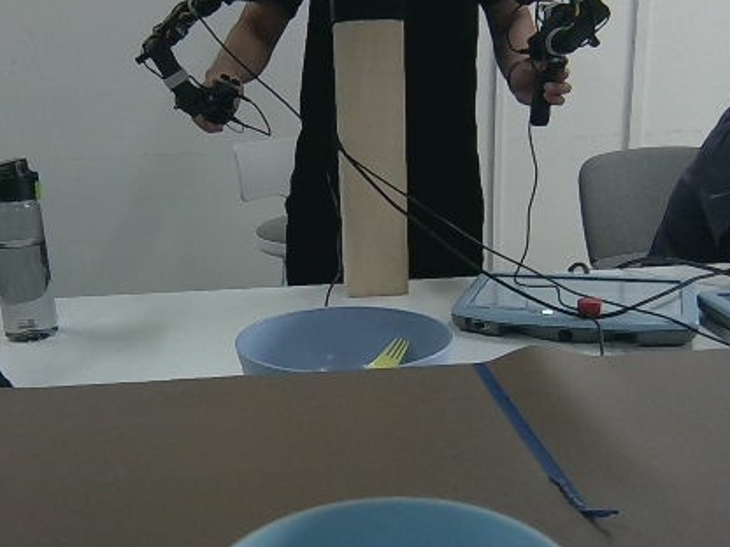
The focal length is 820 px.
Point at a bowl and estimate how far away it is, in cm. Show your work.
Location: (329, 337)
Edge pixels: (235, 344), (451, 332)
Size in pixels = √((451 - 235)² + (344 - 332)²) = 216 px
Physical size ≈ 19.7 cm
Distance = focal length · physical size / size in pixels = 820 · 19.7 / 216 = 74.8 cm
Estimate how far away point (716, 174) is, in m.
1.425
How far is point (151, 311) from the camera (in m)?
1.188
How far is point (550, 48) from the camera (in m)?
1.230
